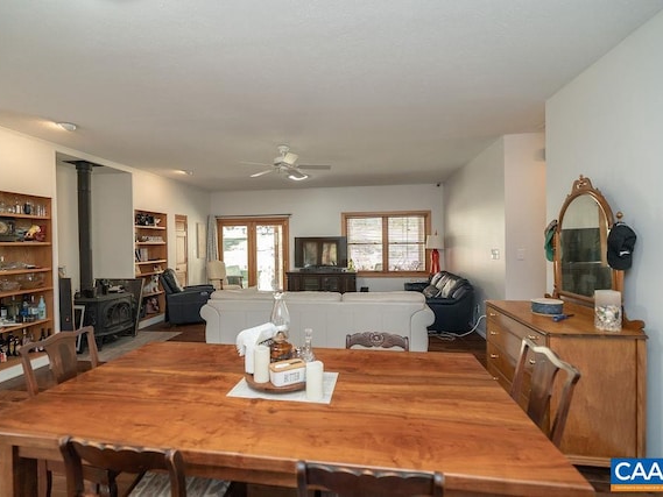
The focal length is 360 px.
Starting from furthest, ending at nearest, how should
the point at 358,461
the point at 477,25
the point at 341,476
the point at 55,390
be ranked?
the point at 477,25
the point at 55,390
the point at 358,461
the point at 341,476

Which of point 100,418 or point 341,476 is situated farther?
point 100,418

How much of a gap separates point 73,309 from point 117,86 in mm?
3219

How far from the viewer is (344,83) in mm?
2867

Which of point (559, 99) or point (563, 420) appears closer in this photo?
point (563, 420)

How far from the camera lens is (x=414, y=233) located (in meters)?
8.27

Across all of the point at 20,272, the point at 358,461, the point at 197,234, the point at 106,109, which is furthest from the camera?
the point at 197,234

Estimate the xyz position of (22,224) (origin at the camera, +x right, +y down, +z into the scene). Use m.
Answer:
(-3.77, -0.30, 4.29)

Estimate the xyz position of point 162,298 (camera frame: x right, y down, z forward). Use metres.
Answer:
(-3.23, 0.96, 6.80)

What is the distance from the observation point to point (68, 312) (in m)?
4.49

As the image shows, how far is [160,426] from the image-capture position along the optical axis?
124cm

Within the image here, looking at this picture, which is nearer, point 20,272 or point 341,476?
point 341,476

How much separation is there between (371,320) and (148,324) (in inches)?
176

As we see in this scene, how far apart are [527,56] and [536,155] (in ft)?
6.95

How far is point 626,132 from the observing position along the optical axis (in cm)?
241

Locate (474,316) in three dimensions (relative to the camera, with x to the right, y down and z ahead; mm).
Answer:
(2216, 1050, 5717)

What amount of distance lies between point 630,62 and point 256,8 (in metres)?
2.32

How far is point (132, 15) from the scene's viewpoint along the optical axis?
1.94 metres

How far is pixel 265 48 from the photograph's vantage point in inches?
91.3

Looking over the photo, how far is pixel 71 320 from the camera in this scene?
4.48 m

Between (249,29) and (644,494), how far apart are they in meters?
3.46

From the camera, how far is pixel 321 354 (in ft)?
6.66

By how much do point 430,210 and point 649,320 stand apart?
6042 millimetres
